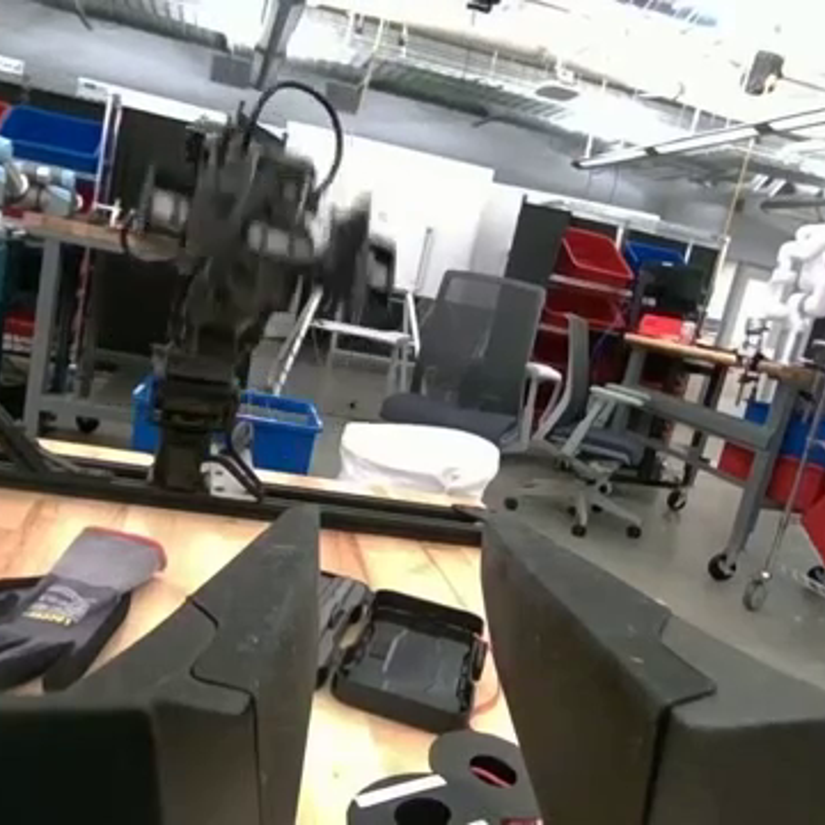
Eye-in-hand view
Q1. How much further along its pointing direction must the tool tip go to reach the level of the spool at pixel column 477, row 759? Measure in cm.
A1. roughly 21.0 cm

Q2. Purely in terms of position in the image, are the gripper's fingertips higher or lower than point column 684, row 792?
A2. higher

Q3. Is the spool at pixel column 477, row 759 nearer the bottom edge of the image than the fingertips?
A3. yes

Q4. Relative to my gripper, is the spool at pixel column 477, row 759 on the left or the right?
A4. right

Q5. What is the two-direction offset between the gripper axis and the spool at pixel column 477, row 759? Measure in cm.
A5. right by 6.4 cm, then down by 25.4 cm

